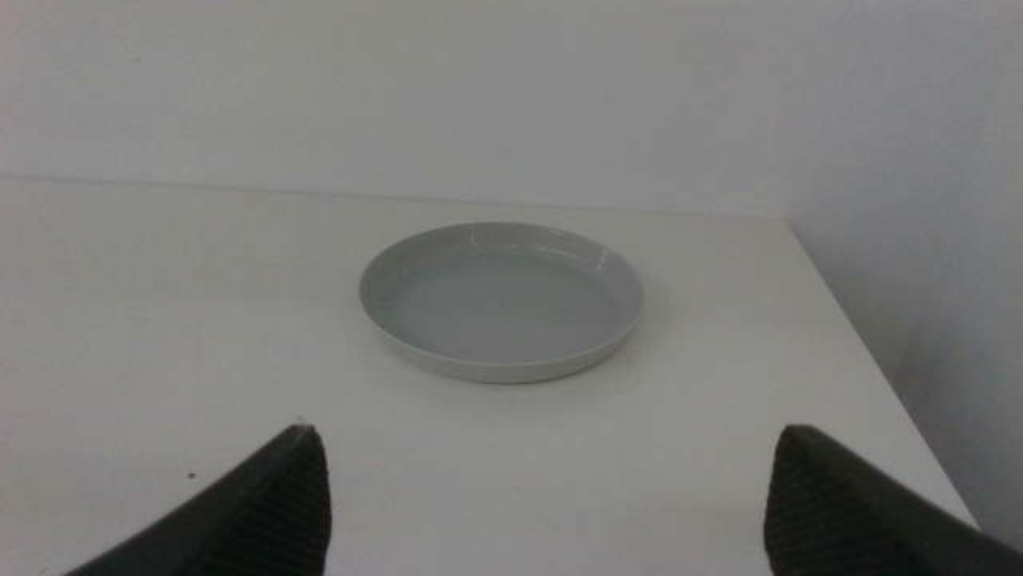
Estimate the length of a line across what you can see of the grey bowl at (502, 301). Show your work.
True span ≈ 17.8 cm
Opposite edges: (362, 302), (641, 302)
Span in pixels = 641 - 362 = 279 px
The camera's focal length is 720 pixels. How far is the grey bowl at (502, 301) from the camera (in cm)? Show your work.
Distance = focal length × true span / span in pixels = 720 × 17.8 / 279 = 45.9 cm
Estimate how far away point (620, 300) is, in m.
0.477
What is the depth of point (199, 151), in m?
0.622
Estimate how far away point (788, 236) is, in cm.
59.8
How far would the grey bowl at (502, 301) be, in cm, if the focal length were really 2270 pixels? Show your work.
Distance = focal length × true span / span in pixels = 2270 × 17.8 / 279 = 144.8 cm
